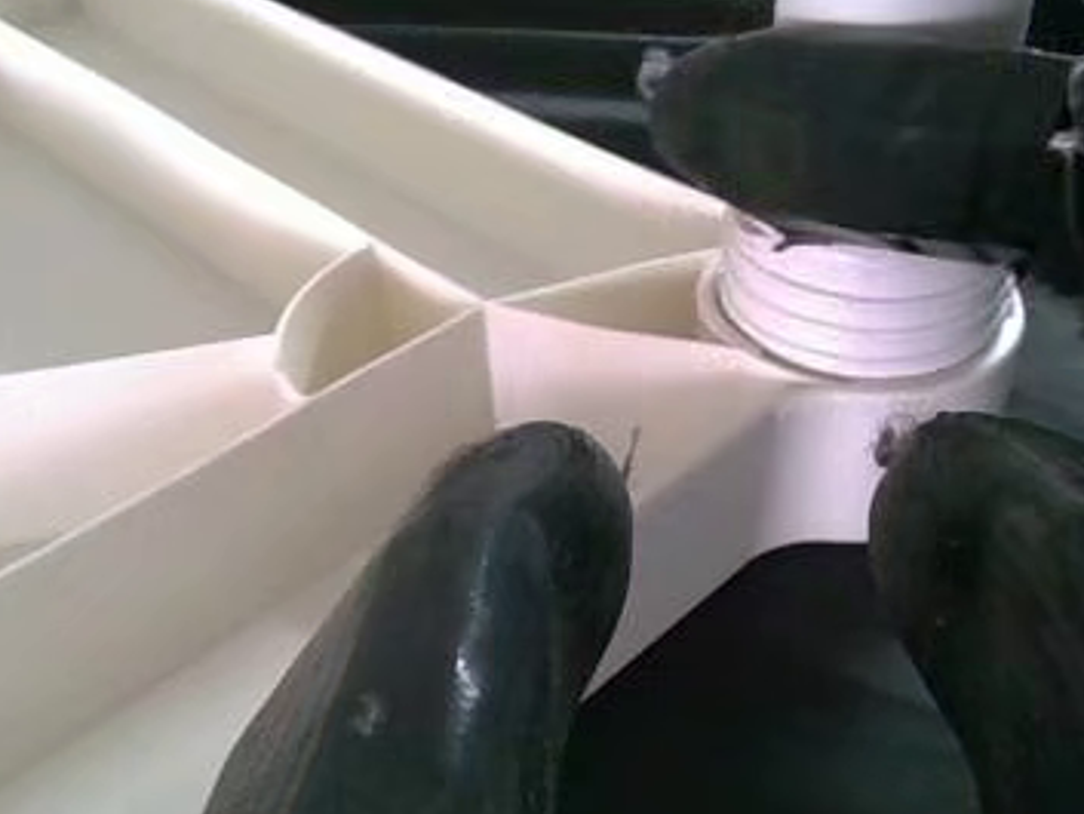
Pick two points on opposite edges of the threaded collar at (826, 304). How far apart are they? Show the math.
Actual size ≈ 4.4 cm
Edges: (705, 282), (982, 334)
Size in the image = √((982 - 705)² + (334 - 282)²) = 282 px
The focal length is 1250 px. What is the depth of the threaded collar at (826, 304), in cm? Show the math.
Distance from the camera = focal length × actual size / size in the image = 1250 × 4.4 / 282 = 19.5 cm
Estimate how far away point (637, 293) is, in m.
0.204
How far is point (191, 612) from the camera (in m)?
0.181
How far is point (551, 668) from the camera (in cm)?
7.5
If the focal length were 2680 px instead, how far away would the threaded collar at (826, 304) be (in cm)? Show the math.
Distance from the camera = focal length × actual size / size in the image = 2680 × 4.4 / 282 = 41.8 cm
